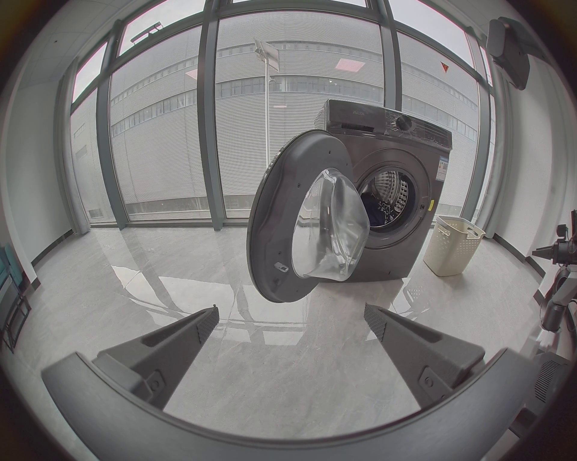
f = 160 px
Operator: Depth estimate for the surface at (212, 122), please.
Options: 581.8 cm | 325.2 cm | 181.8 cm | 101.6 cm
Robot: 101.6 cm
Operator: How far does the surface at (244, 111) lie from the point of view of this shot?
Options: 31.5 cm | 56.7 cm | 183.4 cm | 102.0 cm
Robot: 102.0 cm
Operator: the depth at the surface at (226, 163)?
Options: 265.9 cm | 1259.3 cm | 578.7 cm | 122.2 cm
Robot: 122.2 cm
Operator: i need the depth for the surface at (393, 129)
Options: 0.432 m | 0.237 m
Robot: 0.432 m
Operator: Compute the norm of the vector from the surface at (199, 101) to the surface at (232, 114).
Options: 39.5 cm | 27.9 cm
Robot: 27.9 cm
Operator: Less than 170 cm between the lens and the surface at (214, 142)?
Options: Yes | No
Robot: Yes
